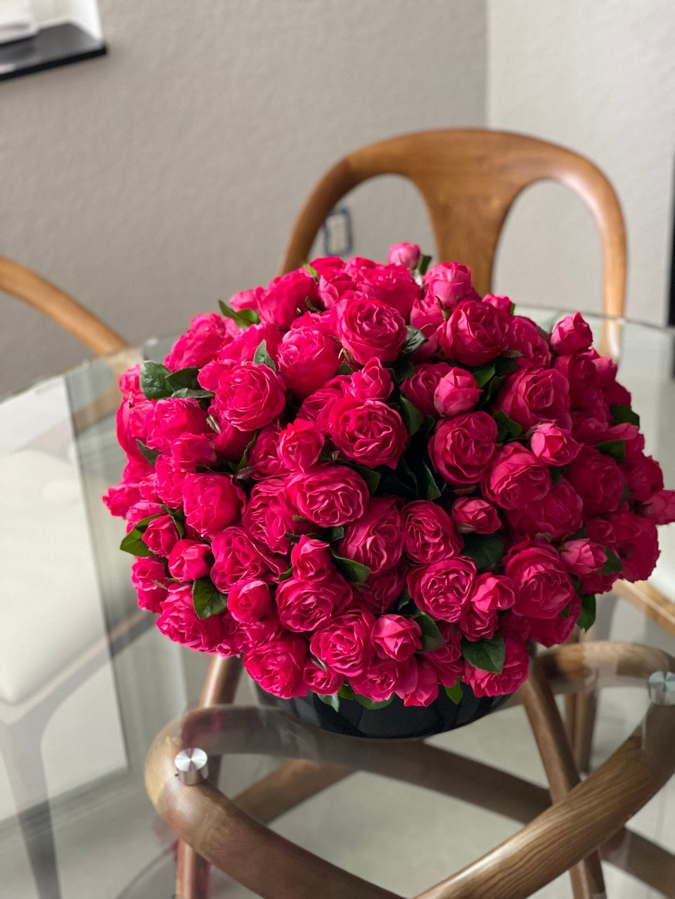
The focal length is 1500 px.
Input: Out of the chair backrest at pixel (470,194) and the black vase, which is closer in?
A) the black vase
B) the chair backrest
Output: A) the black vase
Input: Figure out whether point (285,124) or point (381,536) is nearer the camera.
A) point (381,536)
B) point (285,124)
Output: A) point (381,536)
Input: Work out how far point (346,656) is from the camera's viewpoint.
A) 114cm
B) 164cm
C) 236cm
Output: A) 114cm
